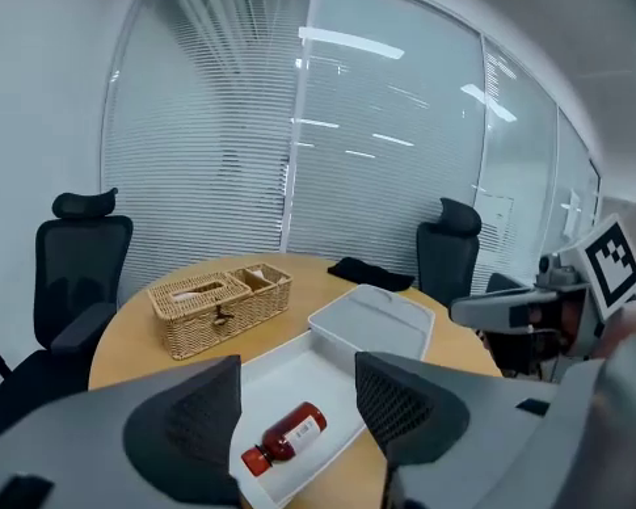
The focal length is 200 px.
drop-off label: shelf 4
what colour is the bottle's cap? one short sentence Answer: The cap is red.
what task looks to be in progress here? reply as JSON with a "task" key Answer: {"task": "using the gripper to pick up or place a bottle in an open white box"}
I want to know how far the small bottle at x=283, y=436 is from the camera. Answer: around 6.3 inches
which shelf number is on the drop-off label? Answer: Shelf 4
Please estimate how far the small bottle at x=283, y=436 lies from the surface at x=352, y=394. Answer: around 5.6 inches
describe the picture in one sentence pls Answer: A gripper reaches over a round wooden table holding an open white container with a bottle in it, a wicker basket and a dark cloth-like item, with office chairs and glass walls with blinds behind.
